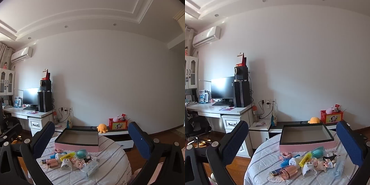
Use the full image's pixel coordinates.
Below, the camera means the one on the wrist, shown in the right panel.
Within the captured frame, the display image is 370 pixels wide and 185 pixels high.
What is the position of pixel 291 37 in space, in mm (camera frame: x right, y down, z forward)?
(220, -932, 1627)

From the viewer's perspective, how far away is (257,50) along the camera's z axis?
1.716 m

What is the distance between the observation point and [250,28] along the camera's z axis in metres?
1.709

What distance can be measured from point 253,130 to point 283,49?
1346mm

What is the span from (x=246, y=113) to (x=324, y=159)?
124.9 cm

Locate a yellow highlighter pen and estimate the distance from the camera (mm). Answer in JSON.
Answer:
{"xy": [305, 158], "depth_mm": 360}

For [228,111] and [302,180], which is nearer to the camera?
[302,180]

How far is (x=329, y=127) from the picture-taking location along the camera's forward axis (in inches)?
51.25

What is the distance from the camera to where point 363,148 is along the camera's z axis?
55 millimetres

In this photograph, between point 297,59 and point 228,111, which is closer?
point 228,111

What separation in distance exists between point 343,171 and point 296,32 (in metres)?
1.907

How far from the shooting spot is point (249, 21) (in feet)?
5.580

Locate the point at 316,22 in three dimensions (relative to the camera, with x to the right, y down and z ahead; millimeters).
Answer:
(668, -1299, 1540)

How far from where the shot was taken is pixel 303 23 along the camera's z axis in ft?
5.171

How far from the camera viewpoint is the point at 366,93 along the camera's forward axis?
1503 mm

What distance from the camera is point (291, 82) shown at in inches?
66.00

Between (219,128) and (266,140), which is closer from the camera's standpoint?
(266,140)

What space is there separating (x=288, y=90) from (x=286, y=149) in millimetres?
1260

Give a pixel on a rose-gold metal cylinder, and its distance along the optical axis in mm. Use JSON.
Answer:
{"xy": [289, 171], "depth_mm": 305}

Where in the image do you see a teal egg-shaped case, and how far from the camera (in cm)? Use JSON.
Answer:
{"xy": [318, 151], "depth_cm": 40.2}
